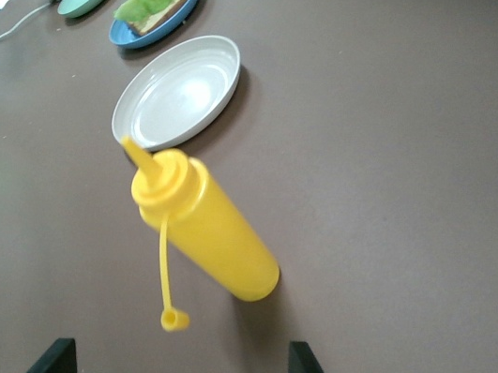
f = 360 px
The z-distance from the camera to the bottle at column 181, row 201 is 19.4 cm.
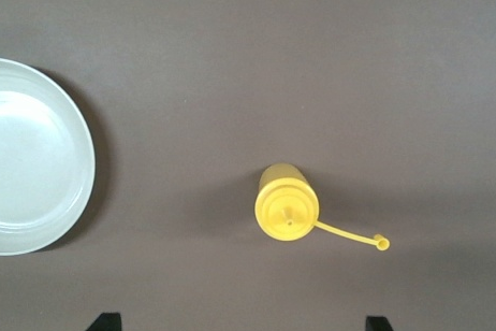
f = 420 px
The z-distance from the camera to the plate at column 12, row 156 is 43.2 cm.
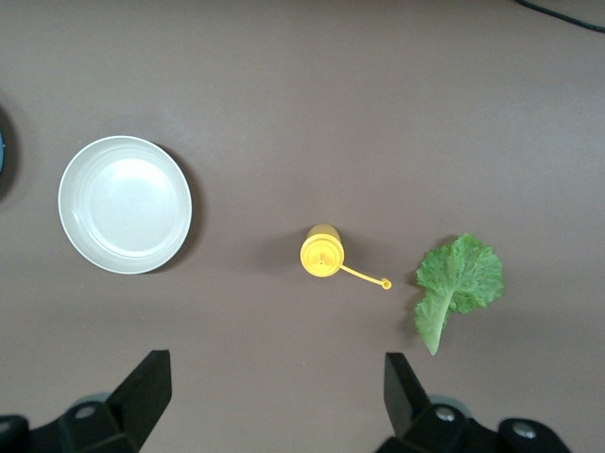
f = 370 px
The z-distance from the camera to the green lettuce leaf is 50.6 cm.
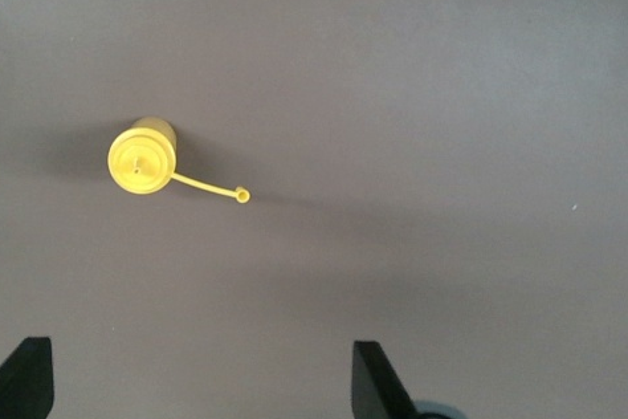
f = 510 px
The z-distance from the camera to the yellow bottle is 35.0 cm.
